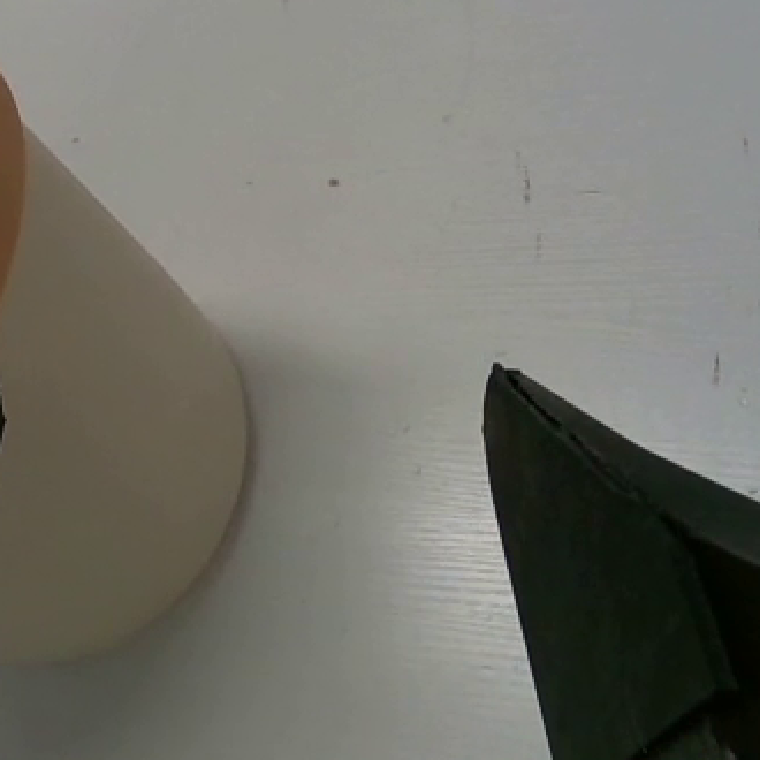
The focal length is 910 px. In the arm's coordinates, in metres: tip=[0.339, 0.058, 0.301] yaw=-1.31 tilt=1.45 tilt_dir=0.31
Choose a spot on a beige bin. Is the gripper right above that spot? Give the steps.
Beige bin: at (123, 459)
Going straight down, the gripper lands at: (532, 659)
Gap right in the picture ≈ -0.131 m
Gap up in the picture ≈ 0.065 m
Picture right, in the arm's axes = (cos(yaw), sin(yaw)) = (cos(-1.31), sin(-1.31)) = (0.258, -0.966)
Picture up, in the arm's axes = (-sin(yaw), cos(yaw)) = (0.966, 0.258)
Move = gap right · picture right + gap up · picture up = -0.131 · (0.258, -0.966) + 0.065 · (0.966, 0.258) = (0.029, 0.143) m
New position = tip + move = (0.339, 0.058) + (0.029, 0.143) = (0.368, 0.201) m
Length of the move = √(0.029² + 0.143²) = 0.146 m
Lined up (within 0.02 m)? 0.146 ≥ 0.02, so no
